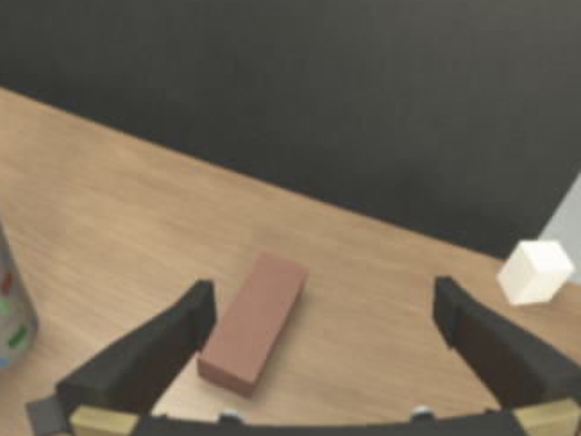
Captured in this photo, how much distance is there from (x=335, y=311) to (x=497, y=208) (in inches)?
22.26

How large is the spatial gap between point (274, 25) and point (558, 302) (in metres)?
0.579

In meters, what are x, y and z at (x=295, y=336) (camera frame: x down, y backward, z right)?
(0.082, -0.287, 0.003)

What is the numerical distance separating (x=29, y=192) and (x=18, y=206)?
20 millimetres

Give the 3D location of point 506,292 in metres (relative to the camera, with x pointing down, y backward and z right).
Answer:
(0.070, -0.346, 0.192)

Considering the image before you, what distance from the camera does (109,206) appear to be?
34.2 cm

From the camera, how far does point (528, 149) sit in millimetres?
650

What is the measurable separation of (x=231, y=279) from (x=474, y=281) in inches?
8.26

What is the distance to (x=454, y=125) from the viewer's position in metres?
0.669

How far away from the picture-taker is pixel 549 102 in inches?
23.15

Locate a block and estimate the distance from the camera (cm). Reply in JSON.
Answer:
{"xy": [252, 326], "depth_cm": 25.8}

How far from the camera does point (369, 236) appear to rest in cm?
37.5

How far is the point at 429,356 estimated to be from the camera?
289 millimetres

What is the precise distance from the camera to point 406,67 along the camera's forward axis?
633 millimetres

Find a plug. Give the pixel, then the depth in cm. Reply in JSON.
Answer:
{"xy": [45, 417], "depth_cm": 19.9}

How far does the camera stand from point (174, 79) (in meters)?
0.775
